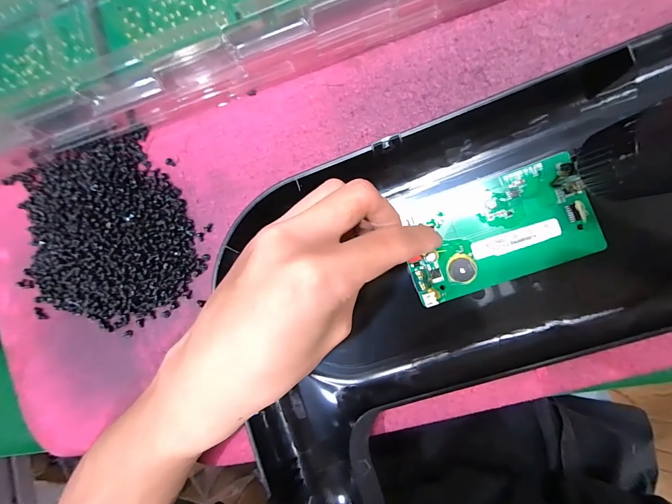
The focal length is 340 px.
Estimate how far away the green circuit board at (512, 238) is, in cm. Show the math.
Endpoints: (408, 268), (592, 207)
True size: about 11.5 cm
Apparent size = sqrt((592 - 408)^2 + (268 - 207)^2) = 194 px
Distance = focal length * true size / apparent size = 340 * 11.5 / 194 = 20.2 cm
